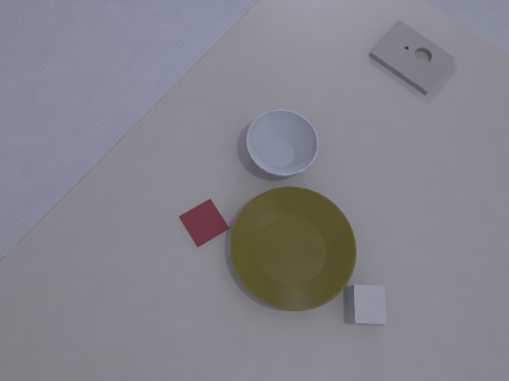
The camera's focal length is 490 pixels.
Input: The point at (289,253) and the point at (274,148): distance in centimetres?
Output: 16.3
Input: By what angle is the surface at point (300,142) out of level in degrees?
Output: 45
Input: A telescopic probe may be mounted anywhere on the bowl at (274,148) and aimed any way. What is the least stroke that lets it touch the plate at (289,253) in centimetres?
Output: 1.5
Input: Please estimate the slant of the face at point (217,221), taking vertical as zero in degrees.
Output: 90
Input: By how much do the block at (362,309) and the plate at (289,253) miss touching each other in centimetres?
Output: 0.7
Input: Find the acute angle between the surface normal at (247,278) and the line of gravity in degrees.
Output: 32
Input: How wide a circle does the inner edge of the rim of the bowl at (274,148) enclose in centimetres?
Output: 10.0
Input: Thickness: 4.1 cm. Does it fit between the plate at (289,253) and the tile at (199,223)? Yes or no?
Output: No
